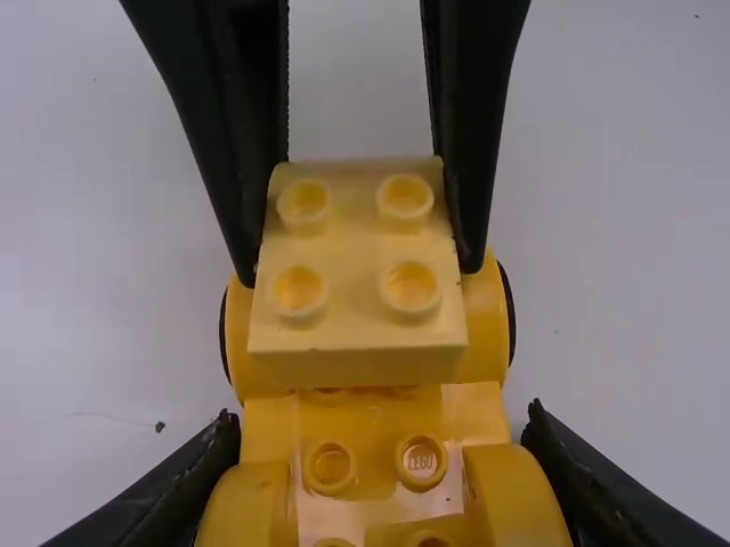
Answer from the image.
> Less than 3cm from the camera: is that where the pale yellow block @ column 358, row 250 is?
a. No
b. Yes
a.
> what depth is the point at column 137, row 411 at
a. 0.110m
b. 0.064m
a.
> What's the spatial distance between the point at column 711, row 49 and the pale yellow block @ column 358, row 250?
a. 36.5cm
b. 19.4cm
b.
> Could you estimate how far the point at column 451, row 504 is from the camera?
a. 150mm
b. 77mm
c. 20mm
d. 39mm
b.
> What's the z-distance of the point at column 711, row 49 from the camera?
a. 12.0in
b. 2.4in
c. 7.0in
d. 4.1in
c.
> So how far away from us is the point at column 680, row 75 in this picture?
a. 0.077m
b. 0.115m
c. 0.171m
c.
